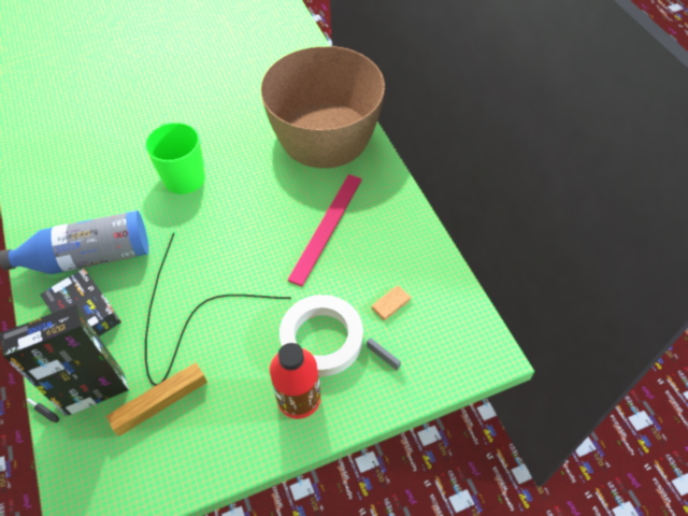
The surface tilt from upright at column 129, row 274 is 90 deg.
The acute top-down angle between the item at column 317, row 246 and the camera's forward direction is 25 deg.
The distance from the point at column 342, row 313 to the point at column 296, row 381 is 17 cm.
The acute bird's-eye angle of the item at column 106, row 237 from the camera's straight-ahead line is 77 deg.
